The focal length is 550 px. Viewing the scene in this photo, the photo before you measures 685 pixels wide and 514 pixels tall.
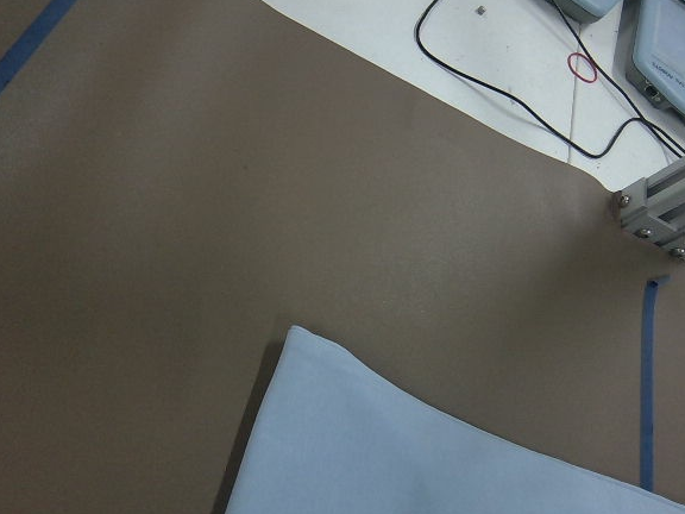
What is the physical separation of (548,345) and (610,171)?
33.8 centimetres

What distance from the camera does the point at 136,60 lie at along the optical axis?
29.6cm

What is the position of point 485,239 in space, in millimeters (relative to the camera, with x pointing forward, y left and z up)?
(339, -88, 11)

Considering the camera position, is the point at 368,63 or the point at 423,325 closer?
the point at 423,325

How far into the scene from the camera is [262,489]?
23.7cm

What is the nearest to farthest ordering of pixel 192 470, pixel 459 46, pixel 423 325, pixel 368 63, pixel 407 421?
pixel 192 470, pixel 407 421, pixel 423 325, pixel 368 63, pixel 459 46

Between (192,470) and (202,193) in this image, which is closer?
(192,470)

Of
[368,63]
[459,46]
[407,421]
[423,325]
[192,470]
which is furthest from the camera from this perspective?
[459,46]

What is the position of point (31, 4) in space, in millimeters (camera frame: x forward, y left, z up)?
(286, 160, 130)

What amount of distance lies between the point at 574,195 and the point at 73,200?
31.3 centimetres

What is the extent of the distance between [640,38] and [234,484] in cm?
69.2

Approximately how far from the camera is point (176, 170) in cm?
28.1

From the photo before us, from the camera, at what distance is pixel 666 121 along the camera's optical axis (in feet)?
2.153

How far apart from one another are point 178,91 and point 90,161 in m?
0.063

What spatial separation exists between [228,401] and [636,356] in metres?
0.259

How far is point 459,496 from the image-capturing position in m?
0.268

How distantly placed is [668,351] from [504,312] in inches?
5.14

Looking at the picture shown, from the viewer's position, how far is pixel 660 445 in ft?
1.078

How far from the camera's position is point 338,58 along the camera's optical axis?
13.83 inches

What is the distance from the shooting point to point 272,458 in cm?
24.3

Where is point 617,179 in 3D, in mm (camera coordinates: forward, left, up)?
(584, -294, 83)

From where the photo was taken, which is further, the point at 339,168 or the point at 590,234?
the point at 590,234

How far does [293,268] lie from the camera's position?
284mm
